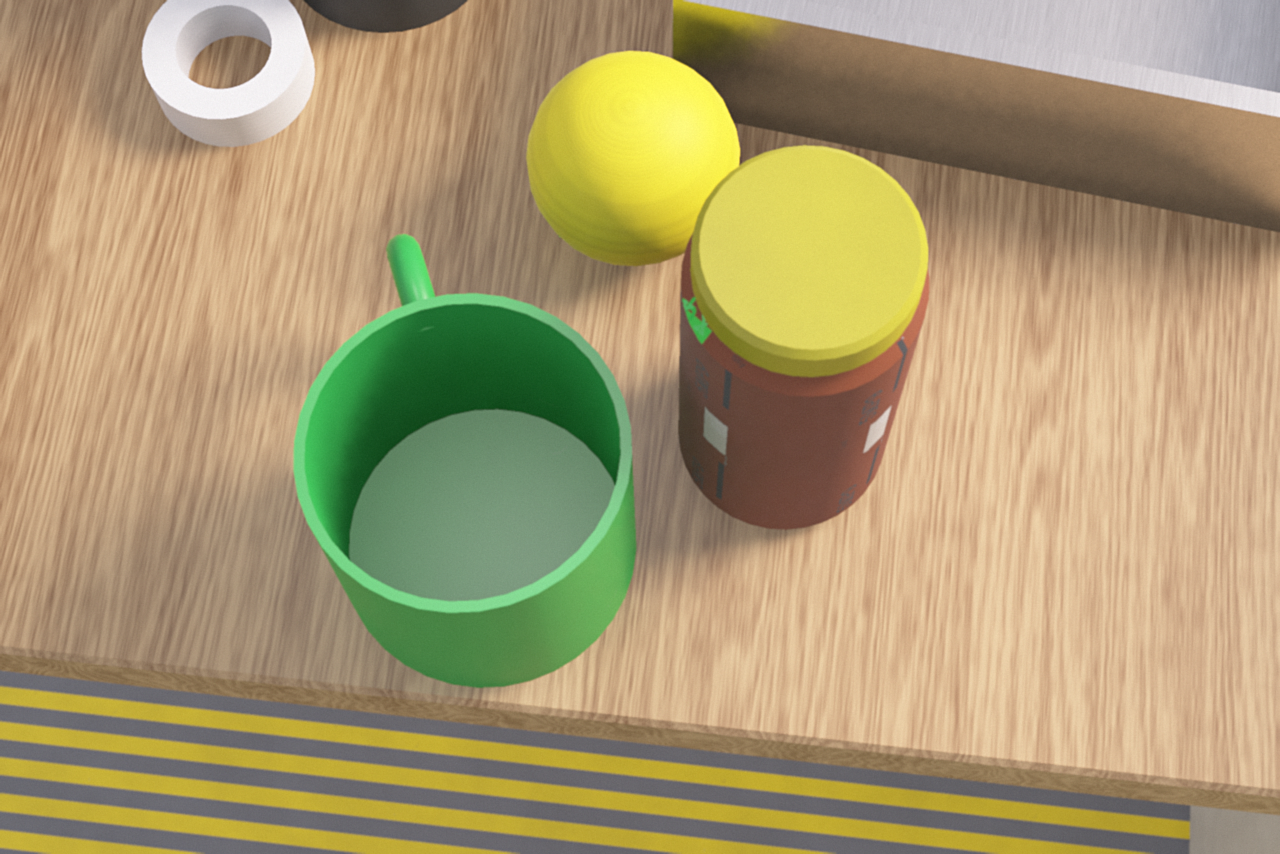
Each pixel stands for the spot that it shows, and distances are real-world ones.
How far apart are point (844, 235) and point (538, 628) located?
141 millimetres

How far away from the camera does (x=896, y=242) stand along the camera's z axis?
50.4 cm

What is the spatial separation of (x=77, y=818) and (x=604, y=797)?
15.27 inches

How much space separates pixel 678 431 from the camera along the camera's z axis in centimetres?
62.3

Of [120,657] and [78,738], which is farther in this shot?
[78,738]

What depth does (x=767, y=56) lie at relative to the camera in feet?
2.06

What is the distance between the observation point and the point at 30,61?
0.68 m

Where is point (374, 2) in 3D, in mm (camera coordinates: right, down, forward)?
(-88, -141, 668)

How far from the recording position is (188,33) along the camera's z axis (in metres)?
0.67

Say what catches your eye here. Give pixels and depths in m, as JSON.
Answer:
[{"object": "jar", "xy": [797, 333], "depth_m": 0.495}, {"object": "ball", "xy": [629, 156], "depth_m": 0.597}]

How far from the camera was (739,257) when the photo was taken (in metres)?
0.50

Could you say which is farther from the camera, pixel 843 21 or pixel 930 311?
pixel 930 311

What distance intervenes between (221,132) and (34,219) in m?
0.07

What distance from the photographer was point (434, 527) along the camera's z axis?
0.62 meters

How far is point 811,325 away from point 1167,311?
197 millimetres

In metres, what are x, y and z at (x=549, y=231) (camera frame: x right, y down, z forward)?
(-0.030, -0.064, 0.659)

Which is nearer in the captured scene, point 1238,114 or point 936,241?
point 1238,114

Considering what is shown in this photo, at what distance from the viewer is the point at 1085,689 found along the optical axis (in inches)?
23.76
